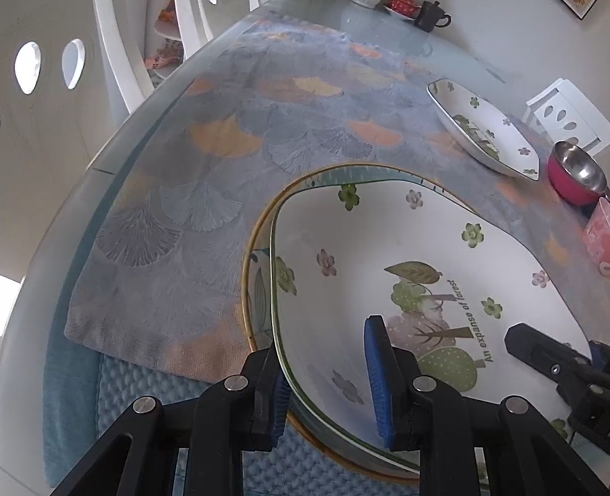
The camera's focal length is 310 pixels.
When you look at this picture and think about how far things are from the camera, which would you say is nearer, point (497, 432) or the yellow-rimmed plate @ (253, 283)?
Point (497, 432).

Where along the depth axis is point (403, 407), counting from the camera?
About 7 centimeters.

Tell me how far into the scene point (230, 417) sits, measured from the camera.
About 7 centimeters.

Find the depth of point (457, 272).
About 19 centimeters.

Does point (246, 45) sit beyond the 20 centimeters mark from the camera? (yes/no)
Yes.

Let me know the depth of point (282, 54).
About 33 centimeters.

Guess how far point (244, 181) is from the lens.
About 21 centimeters.

